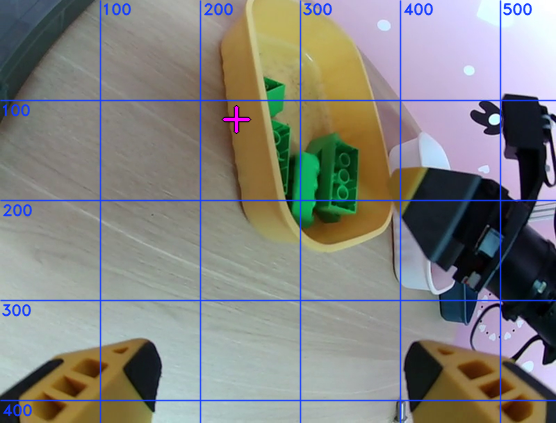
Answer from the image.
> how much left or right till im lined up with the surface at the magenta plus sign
0.037 m left
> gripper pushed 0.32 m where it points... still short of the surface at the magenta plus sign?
no
